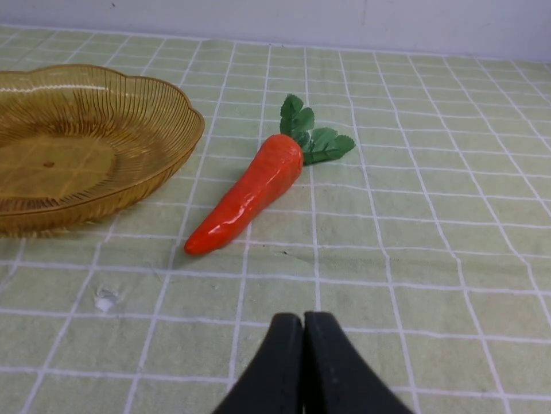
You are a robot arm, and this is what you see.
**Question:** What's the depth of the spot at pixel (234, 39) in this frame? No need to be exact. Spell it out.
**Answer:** seven hundred forty-two millimetres

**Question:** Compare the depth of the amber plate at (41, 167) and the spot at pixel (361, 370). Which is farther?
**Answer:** the amber plate at (41, 167)

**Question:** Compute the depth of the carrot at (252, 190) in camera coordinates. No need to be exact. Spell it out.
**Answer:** three hundred seventy-four millimetres

